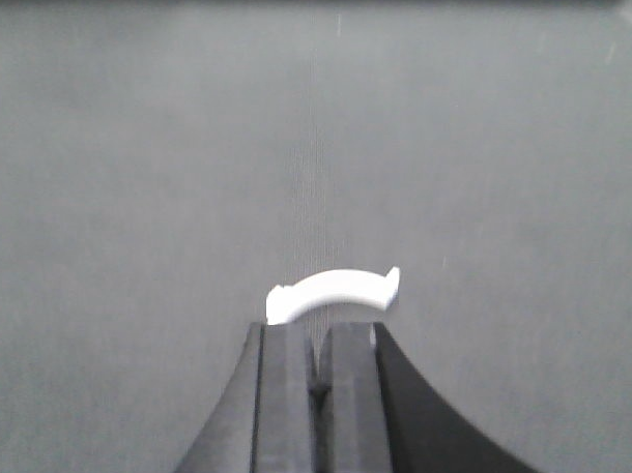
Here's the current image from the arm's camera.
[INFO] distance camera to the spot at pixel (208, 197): 19.6 in
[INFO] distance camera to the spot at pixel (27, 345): 15.1 in
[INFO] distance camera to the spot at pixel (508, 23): 30.3 in
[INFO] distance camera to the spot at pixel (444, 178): 20.1 in
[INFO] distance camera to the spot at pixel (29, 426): 13.3 in
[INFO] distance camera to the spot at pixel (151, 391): 13.9 in
